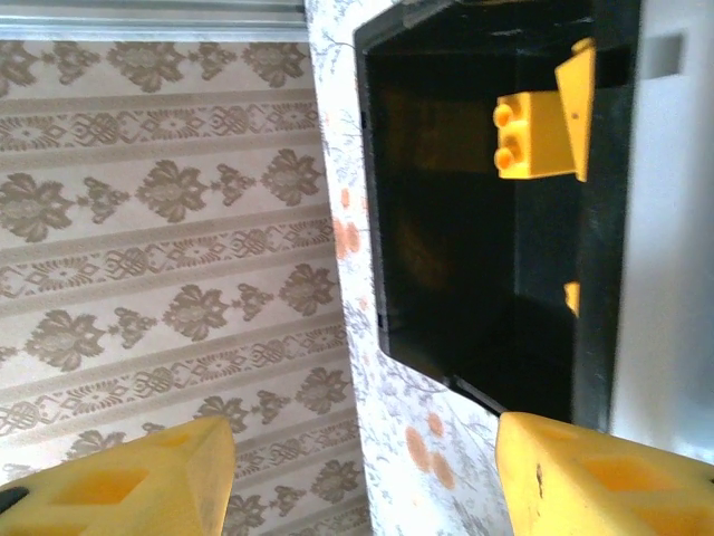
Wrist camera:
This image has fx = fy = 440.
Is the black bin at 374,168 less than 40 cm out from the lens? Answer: yes
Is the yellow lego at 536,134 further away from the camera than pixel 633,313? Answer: yes
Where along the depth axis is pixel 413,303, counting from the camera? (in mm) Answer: 202 mm
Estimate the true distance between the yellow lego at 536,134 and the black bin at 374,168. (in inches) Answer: 2.5 in
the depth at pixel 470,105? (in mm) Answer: 191 mm
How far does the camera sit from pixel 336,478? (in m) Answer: 0.618 m
